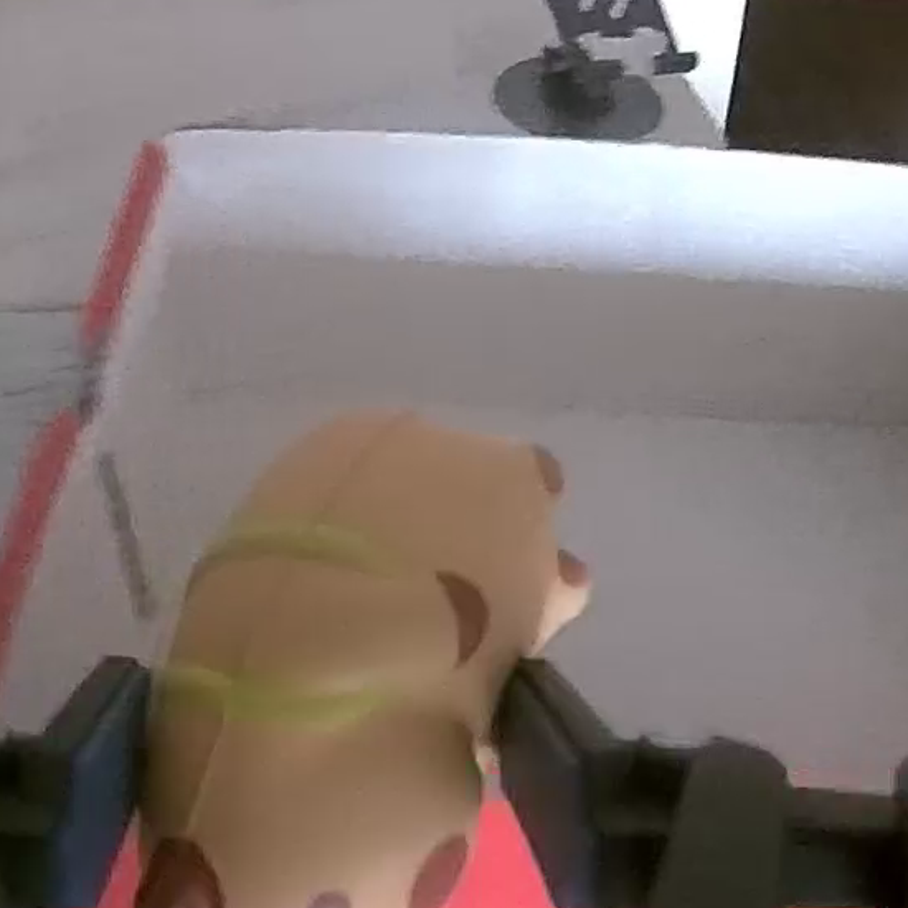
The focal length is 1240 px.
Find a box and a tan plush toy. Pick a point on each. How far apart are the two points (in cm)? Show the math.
Box: at (593, 228), depth ~ 35.6 cm
Tan plush toy: at (362, 641), depth ~ 11.5 cm
Offset in the image plane ~ 10.6 cm
Depth offset = 35.6 - 11.5 = 24.1 cm
Distance = sqrt(offset in the image plane**2 + depth offset**2) = sqrt(10.6**2 + 24.1**2) = 26.3 cm
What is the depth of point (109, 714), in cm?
11.3
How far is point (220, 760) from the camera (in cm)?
11.3
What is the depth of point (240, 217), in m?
0.37
